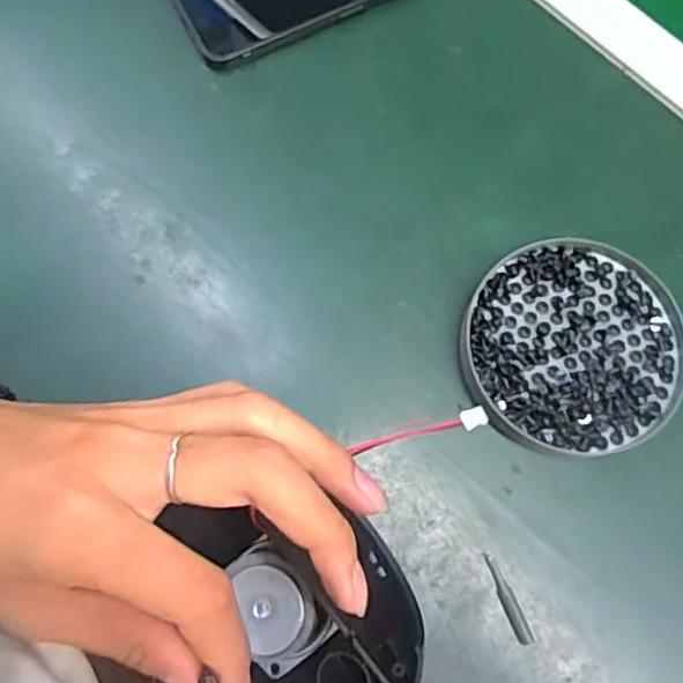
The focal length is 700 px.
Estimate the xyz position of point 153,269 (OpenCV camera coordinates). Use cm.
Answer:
(-10.4, -4.0, 38.3)

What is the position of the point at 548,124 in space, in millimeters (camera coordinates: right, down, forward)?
(122, -129, 409)

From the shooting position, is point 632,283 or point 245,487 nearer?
point 245,487

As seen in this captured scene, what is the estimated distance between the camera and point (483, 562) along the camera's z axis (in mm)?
350

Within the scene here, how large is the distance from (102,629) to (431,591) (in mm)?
177

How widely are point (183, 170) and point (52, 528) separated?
0.856 ft

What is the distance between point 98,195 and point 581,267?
272 millimetres

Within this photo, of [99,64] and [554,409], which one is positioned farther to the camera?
[99,64]

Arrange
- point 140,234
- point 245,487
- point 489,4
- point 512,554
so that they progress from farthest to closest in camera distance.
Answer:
point 489,4 > point 140,234 > point 512,554 > point 245,487

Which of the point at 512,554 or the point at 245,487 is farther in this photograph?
the point at 512,554

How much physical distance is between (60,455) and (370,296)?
215 millimetres

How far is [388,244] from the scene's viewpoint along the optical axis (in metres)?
0.392

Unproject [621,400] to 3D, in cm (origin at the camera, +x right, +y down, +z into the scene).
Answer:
(14.4, 3.0, 36.0)

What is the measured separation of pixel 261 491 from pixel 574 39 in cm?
36.4

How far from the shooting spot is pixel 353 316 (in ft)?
1.261

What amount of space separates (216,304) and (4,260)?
0.390 ft

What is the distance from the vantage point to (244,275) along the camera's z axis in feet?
1.269

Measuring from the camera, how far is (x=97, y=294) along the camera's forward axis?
37.7 cm

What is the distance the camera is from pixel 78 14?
16.91 inches

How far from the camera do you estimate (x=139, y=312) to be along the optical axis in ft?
1.237

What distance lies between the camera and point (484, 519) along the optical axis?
0.356m

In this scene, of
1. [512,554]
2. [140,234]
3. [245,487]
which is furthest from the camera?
[140,234]

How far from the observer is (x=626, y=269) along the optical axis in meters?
0.379
